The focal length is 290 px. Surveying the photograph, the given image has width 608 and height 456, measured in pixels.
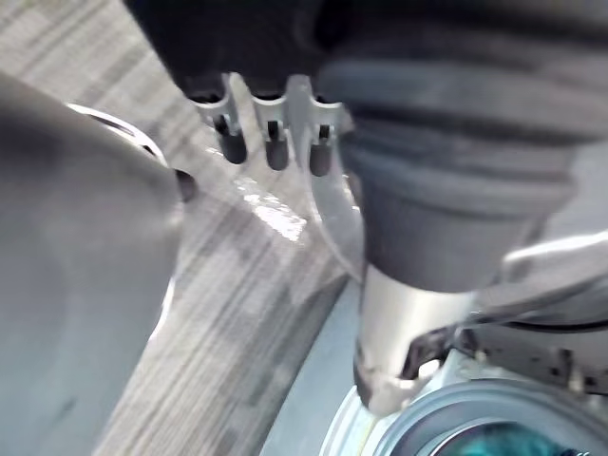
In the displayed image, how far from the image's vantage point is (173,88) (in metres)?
0.561

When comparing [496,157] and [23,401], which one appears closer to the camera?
[496,157]

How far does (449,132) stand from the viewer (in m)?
0.045

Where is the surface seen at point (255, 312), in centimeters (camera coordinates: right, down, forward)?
(-11.4, 15.4, 58.4)

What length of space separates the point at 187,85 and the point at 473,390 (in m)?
0.410

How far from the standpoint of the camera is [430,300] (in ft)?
0.214

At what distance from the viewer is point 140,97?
536mm

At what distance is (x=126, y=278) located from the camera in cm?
15.4

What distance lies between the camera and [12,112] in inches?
4.68

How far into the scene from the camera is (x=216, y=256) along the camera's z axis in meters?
0.564

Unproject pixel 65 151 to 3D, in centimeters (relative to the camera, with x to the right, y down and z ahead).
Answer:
(-11.3, -3.9, 13.2)

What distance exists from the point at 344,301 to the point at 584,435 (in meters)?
0.436

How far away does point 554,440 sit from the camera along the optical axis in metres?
0.268

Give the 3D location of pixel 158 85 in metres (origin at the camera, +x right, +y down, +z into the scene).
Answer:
(-0.292, -0.290, 0.551)

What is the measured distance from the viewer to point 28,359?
11.4cm

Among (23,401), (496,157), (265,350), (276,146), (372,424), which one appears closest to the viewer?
(496,157)

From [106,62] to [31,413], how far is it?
2.017 ft

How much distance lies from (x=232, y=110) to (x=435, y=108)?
0.393ft

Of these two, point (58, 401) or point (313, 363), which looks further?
point (313, 363)

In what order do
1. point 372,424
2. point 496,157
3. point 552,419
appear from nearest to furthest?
point 496,157 → point 552,419 → point 372,424

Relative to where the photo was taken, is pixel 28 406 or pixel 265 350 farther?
pixel 265 350

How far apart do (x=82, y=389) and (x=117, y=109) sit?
54.0 cm

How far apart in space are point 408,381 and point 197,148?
1.914ft
